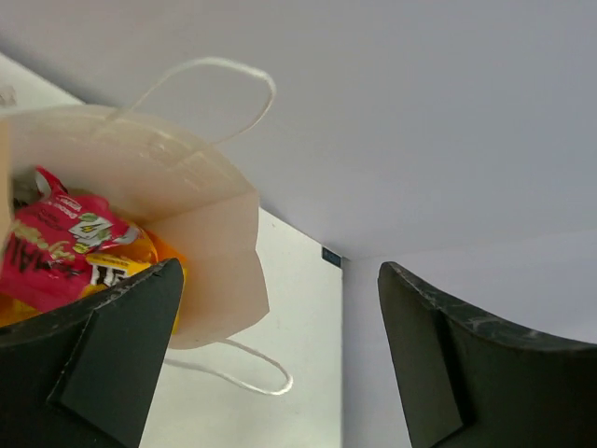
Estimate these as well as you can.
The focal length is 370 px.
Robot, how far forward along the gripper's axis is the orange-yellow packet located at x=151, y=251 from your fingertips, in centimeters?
10.7 cm or so.

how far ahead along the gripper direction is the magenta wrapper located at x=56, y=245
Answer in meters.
0.070 m in the pointing direction.

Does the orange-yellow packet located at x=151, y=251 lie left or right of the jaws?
Easy: left.

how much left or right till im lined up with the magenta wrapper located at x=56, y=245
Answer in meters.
Best guess: 0.161 m to the left.

